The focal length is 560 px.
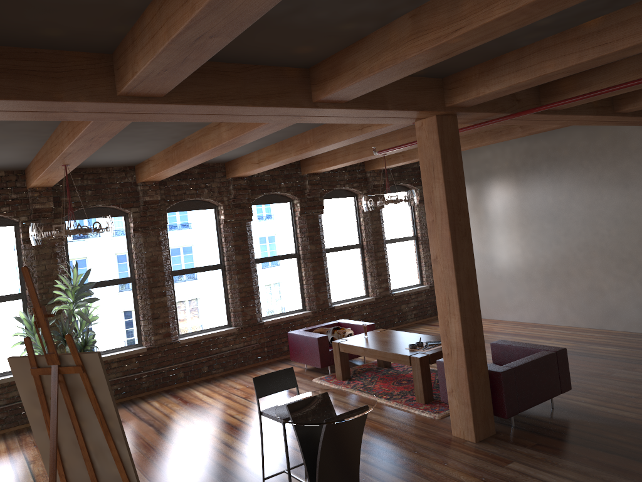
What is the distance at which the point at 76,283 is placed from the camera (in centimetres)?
697

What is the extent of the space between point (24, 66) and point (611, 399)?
242 inches

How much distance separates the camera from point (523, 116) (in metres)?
5.94

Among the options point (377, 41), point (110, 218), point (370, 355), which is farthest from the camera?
point (370, 355)

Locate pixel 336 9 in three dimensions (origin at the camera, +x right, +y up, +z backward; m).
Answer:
(0.09, 1.18, -3.17)

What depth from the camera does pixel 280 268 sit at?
9812mm

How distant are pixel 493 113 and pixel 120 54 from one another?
3.63m

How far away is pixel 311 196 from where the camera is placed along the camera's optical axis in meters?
9.94

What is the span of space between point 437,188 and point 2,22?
374 centimetres

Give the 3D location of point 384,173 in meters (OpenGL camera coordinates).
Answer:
(1.25, 0.83, -11.05)

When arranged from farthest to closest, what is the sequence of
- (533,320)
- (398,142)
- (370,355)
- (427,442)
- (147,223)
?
1. (533,320)
2. (147,223)
3. (398,142)
4. (370,355)
5. (427,442)

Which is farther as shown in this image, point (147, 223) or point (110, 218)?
point (147, 223)

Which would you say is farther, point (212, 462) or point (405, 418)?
point (405, 418)

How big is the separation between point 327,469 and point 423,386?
110 inches

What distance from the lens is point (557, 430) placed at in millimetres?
5228

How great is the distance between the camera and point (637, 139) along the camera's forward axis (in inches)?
324

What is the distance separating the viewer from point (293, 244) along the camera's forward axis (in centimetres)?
1003

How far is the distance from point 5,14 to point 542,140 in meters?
8.64

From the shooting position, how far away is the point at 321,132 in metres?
6.79

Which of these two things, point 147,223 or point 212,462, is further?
point 147,223

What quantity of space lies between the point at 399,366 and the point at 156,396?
3.55 meters

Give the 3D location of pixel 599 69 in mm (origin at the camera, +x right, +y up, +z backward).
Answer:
(2694, 1407, -5381)

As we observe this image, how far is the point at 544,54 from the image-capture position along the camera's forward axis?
424 centimetres
